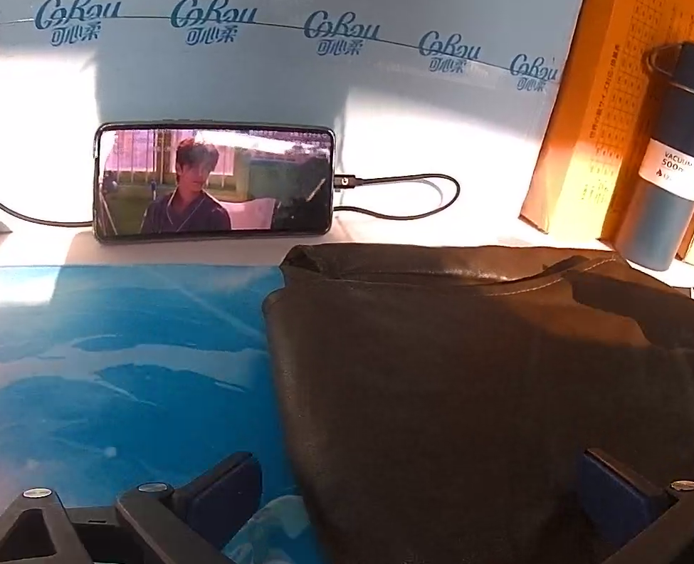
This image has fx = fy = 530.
The distance from the camera to the printed mat located at x=62, y=350 is 8.4 inches.
The scene depth at the phone located at x=216, y=184 is 13.2 inches.
The dark vacuum bottle located at x=683, y=158 is at a depth of 15.7 inches.
The distance from the camera to the pale blue board located at x=276, y=16 comes out to 12.3 inches.
Of pixel x=80, y=35 and the orange box located at x=617, y=92, the lower depth value goes to pixel x=80, y=35.
Pixel x=528, y=11 has a depth from the camera of 14.8 inches.
The z-distance from the camera to pixel x=285, y=29 is 12.6 inches.
Looking through the camera, pixel x=341, y=372 is about 7.5 inches away.
